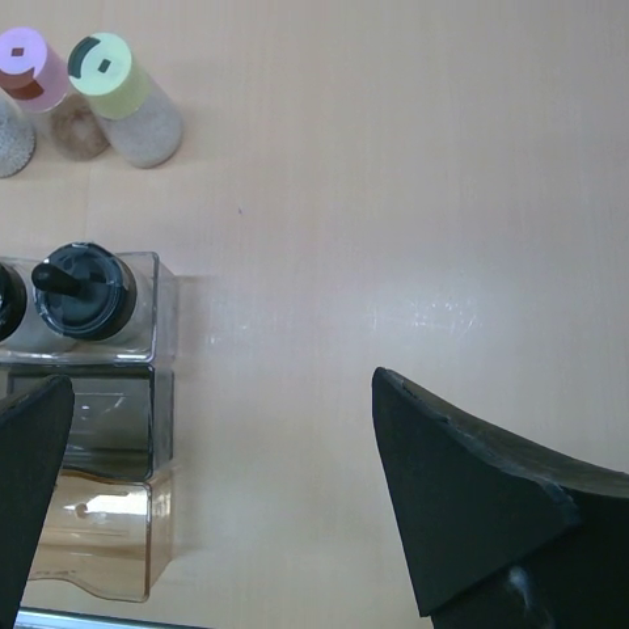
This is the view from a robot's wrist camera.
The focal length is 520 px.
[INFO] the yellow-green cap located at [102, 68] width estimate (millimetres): 57
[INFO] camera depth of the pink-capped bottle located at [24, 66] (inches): 14.1
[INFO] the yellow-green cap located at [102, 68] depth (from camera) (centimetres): 35.0
